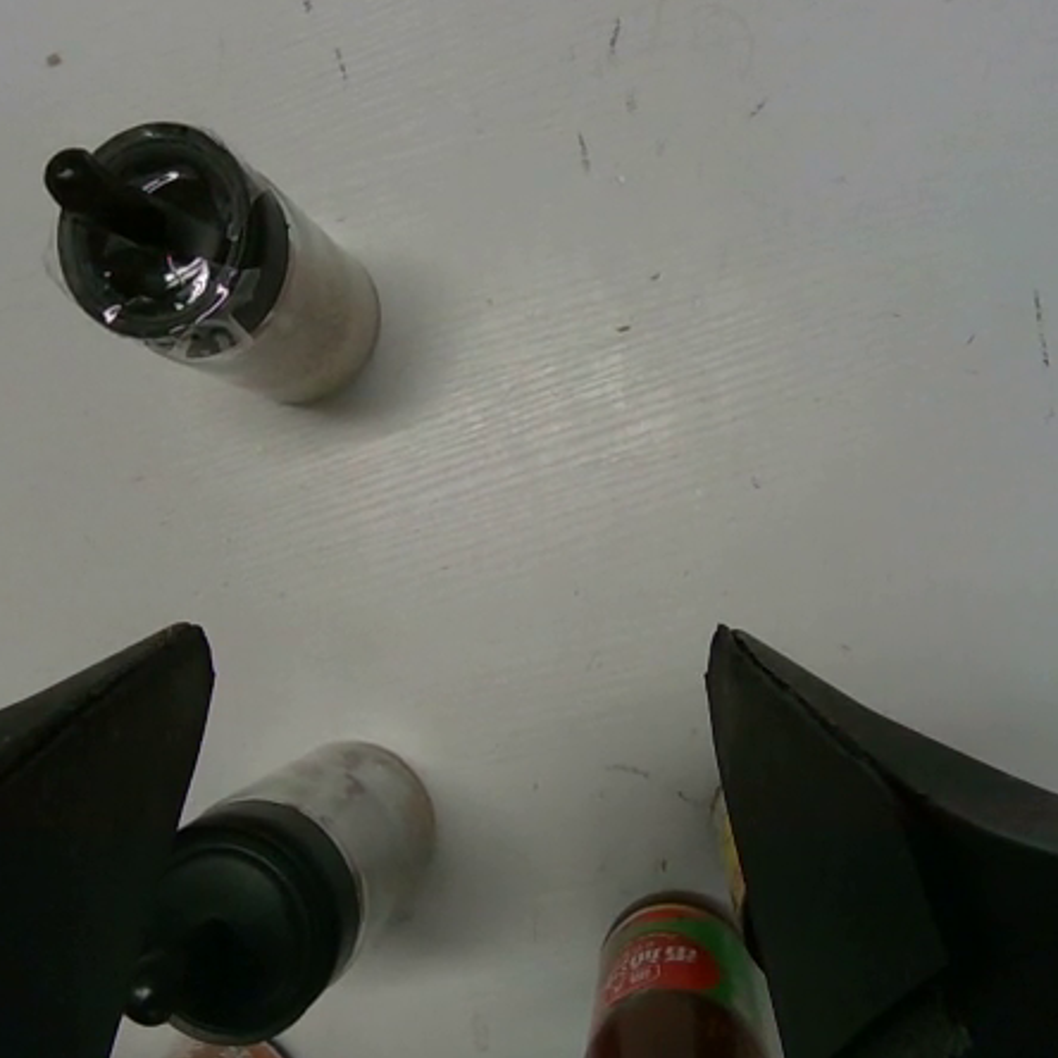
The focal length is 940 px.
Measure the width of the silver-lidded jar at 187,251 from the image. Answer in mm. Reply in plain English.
Close to 57 millimetres.
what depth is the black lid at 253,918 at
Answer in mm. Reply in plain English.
247 millimetres.
